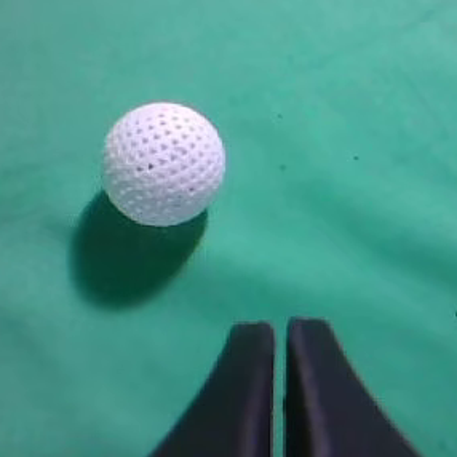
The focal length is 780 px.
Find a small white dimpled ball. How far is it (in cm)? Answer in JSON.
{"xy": [165, 160], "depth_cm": 23.6}
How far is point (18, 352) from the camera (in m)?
0.253
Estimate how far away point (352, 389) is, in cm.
9.5
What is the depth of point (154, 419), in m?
0.245
